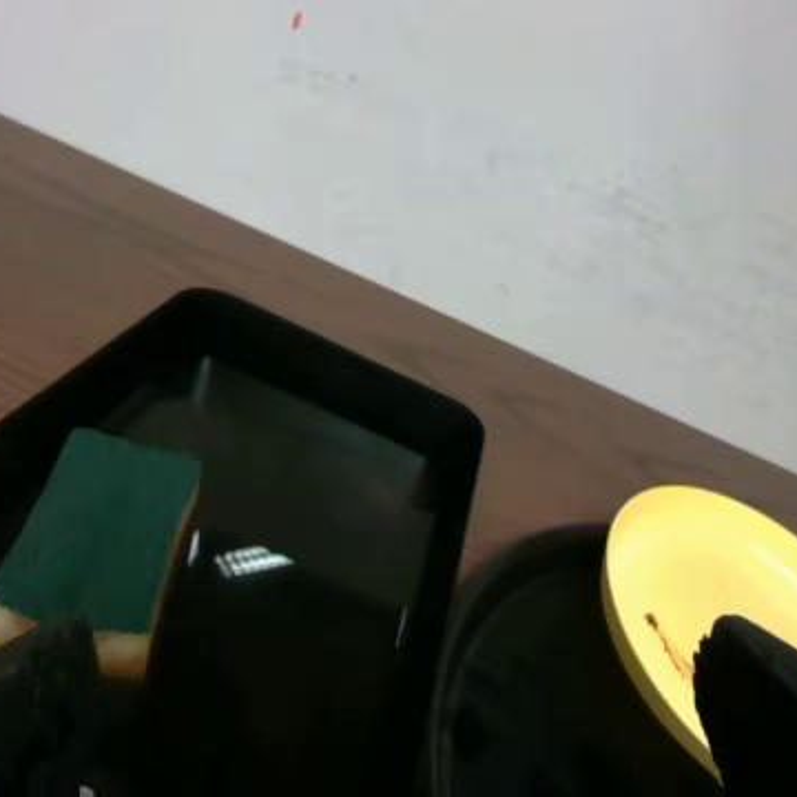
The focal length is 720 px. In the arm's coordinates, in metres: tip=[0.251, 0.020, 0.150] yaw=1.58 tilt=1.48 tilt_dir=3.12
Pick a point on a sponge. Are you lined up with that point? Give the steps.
Sponge: at (87, 563)
Where the gripper would land if it went straight down: below the image
Offset right in the image: about -0.061 m
Offset up in the image: about 0.114 m
Image right, in the arm's axes = (cos(yaw), sin(yaw)) = (cos(1.58), sin(1.58)) = (-0.009, 1.000)
Image up, in the arm's axes = (-sin(yaw), cos(yaw)) = (-1.000, -0.009)
Move = offset right * image right + offset up * image up = -0.061 * (-0.009, 1.000) + 0.114 * (-1.000, -0.009) = (-0.113, -0.062) m
Target = tip + move = (0.251, 0.020) + (-0.113, -0.062) = (0.138, -0.042) m
Length of the move = sqrt((-0.113)^2 + (-0.062)^2) = 0.129 m
Lined up (within 0.02 m)? 0.129 >= 0.02, so no
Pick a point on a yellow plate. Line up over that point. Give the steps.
Yellow plate: at (707, 563)
Where the gripper would land if it went straight down: below the image
Offset right in the image: about 0.247 m
Offset up in the image: about 0.240 m
Image right, in the arm's axes = (cos(yaw), sin(yaw)) = (cos(1.58), sin(1.58)) = (-0.009, 1.000)
Image up, in the arm's axes = (-sin(yaw), cos(yaw)) = (-1.000, -0.009)
Move = offset right * image right + offset up * image up = 0.247 * (-0.009, 1.000) + 0.240 * (-1.000, -0.009) = (-0.242, 0.245) m
Target = tip + move = (0.251, 0.020) + (-0.242, 0.245) = (0.009, 0.265) m
Length of the move = sqrt((-0.242)^2 + 0.245^2) = 0.344 m
Lined up to begin with (within 0.02 m)? 0.344 >= 0.02, so no
